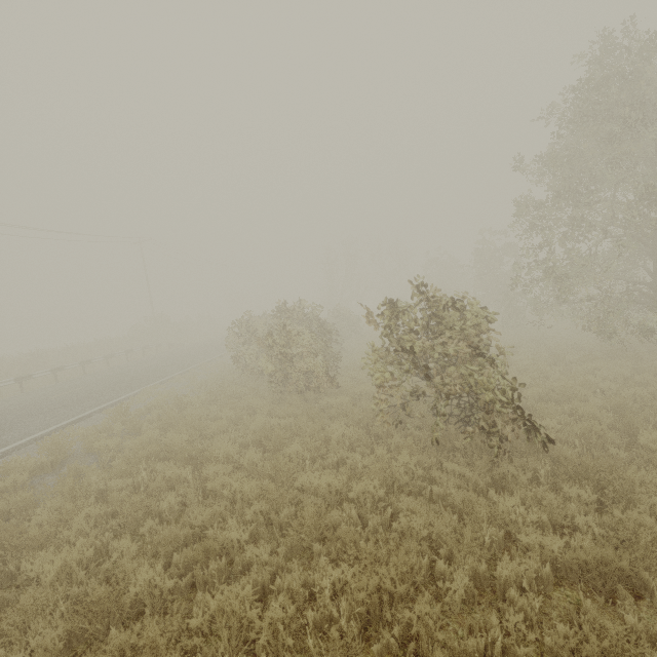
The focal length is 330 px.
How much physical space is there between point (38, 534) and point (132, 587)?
7.87 feet

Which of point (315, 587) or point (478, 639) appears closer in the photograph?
point (478, 639)

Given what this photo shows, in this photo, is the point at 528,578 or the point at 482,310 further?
the point at 482,310

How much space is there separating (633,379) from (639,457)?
5103 mm

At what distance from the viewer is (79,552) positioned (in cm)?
469

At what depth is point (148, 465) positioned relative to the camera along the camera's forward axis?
24.7 ft

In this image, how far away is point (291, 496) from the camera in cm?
569

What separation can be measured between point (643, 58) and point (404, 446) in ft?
48.3

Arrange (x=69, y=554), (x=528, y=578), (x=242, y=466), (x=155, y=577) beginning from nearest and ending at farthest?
(x=528, y=578)
(x=155, y=577)
(x=69, y=554)
(x=242, y=466)

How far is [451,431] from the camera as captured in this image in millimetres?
7152

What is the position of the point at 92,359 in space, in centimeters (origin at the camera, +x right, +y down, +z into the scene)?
(-1569, 208, 2188)

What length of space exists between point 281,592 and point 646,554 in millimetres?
4324

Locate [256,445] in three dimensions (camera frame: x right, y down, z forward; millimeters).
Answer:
(-1807, 2910, 8203)

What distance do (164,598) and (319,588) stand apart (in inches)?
79.6

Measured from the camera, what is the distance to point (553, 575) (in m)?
4.11

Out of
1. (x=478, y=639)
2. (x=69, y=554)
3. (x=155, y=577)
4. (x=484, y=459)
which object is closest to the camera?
(x=478, y=639)

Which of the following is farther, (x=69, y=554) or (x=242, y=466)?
(x=242, y=466)

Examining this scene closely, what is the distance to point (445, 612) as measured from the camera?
3.80m

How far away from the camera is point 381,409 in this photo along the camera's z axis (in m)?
7.61

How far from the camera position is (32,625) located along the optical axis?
145 inches

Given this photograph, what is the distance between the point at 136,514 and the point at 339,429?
418cm

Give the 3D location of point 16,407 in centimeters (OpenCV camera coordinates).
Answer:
(-1294, 326, 1365)

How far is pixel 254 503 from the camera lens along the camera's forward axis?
5734 millimetres
